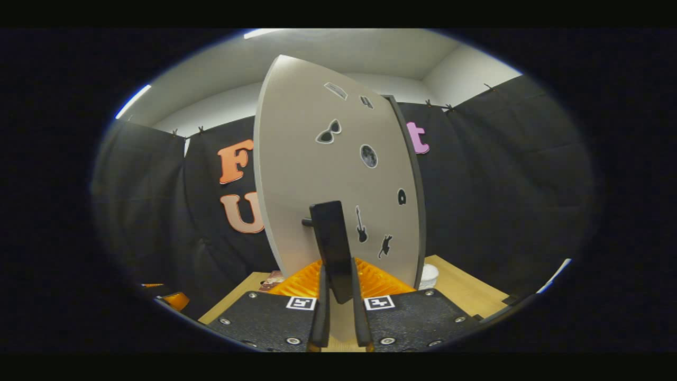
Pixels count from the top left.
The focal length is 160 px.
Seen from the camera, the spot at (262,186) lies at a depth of 11.1 centimetres.
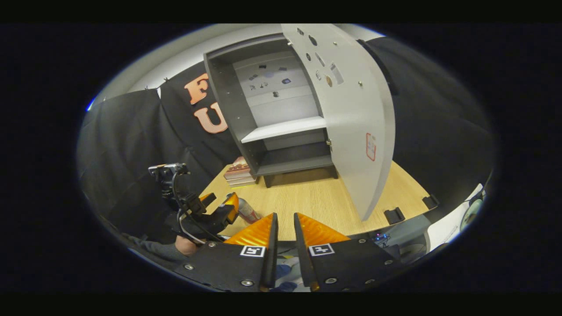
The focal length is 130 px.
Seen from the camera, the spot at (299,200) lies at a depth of 57.9 centimetres.
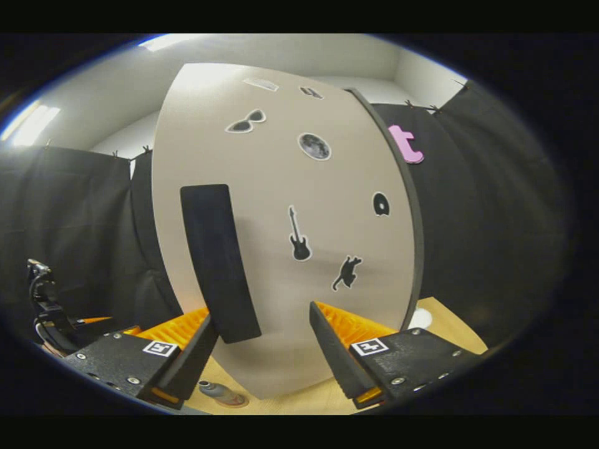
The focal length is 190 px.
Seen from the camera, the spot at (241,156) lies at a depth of 15.0 centimetres.
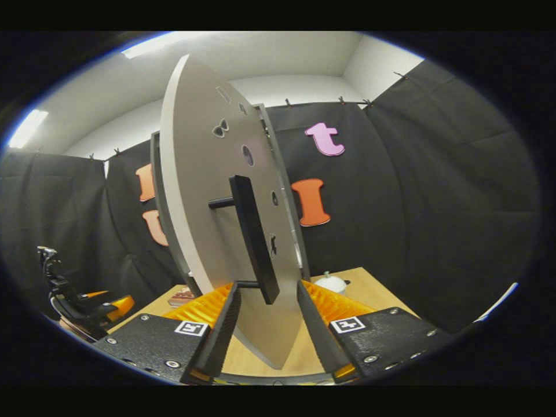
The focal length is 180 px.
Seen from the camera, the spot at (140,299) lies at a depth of 67.1 centimetres.
